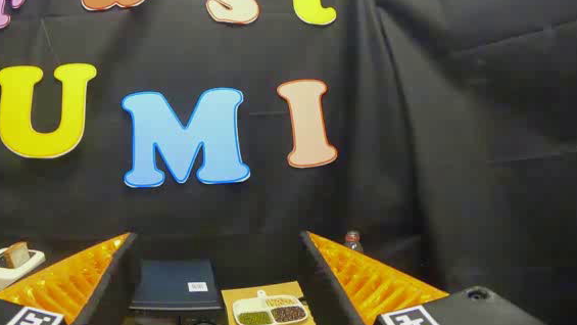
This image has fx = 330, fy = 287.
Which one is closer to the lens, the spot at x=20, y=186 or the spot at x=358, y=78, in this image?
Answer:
Going with the spot at x=20, y=186.
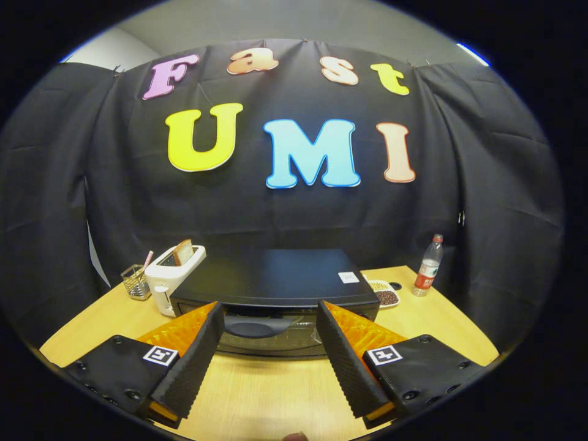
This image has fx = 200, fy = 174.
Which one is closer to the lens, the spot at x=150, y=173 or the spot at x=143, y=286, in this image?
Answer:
Going with the spot at x=143, y=286.
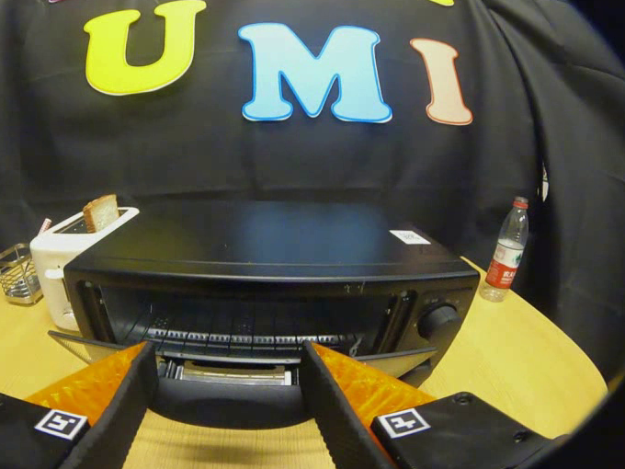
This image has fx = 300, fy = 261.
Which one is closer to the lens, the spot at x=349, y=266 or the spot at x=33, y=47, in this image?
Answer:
Going with the spot at x=349, y=266.
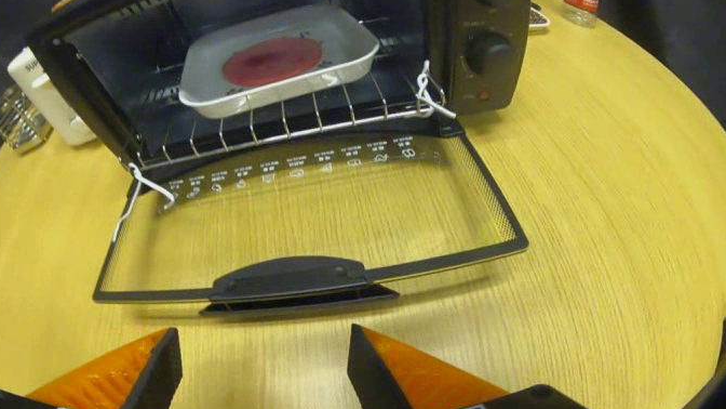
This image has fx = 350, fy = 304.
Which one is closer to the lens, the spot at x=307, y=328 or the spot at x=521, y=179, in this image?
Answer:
Going with the spot at x=307, y=328.
